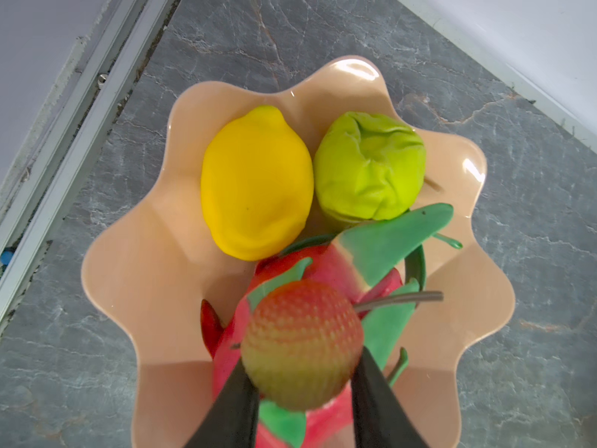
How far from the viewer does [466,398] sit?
24.7cm

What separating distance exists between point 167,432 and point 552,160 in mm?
398

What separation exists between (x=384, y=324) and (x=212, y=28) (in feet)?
0.763

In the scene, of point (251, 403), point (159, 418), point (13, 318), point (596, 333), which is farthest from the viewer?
point (596, 333)

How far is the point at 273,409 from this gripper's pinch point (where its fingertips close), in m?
0.023

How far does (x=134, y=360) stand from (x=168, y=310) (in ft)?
0.236

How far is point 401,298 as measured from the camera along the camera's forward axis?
0.126 m

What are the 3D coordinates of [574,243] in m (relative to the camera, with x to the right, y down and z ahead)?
(0.297, 0.019, 0.270)

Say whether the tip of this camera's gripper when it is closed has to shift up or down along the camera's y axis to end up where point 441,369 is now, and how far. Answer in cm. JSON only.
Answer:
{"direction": "down", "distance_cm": 4.9}

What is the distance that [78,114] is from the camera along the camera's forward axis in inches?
8.49

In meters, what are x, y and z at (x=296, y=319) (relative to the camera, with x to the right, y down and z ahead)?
(-0.001, 0.027, 0.077)

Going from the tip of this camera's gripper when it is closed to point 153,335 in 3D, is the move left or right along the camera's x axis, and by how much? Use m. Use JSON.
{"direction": "left", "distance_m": 0.085}

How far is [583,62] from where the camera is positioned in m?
0.240

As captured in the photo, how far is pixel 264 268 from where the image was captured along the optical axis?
0.152 m

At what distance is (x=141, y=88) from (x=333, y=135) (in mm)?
156

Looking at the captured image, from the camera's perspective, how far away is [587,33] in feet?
0.713

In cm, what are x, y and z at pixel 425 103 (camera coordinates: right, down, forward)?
(11.9, -10.5, 23.4)

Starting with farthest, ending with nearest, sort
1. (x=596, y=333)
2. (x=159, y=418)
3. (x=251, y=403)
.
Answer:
1. (x=596, y=333)
2. (x=159, y=418)
3. (x=251, y=403)

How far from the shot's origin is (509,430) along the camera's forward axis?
0.257 metres

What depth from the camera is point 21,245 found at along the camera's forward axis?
0.204m

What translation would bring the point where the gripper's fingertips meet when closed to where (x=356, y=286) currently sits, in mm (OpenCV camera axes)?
(29, -21, 28)

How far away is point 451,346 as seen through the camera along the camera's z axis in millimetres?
186

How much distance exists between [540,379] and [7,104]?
1.784ft

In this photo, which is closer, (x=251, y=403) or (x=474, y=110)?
(x=251, y=403)

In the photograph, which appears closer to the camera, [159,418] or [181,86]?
[159,418]

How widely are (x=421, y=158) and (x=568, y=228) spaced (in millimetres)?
259

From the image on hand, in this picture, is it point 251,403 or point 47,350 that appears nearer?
point 251,403
